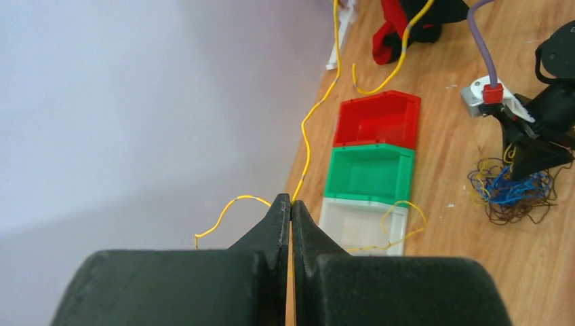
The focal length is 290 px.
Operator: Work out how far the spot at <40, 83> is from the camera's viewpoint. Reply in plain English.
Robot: Its depth is about 20.5 inches.
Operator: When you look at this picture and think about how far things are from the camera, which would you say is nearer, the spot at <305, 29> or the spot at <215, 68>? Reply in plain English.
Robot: That's the spot at <215, 68>.
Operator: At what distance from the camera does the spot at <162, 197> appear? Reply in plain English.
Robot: That's 27.2 inches.
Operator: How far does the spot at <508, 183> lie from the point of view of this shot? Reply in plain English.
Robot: It's 18.1 inches away.
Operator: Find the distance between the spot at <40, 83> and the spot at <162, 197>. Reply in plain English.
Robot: Straight line: 12.5 inches.
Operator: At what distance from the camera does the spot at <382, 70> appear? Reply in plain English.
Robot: Somewhere near 30.1 inches.
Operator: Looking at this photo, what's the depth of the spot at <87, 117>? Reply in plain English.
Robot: The depth is 22.5 inches.
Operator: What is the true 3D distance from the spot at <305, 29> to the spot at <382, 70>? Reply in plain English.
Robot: About 10.6 inches.
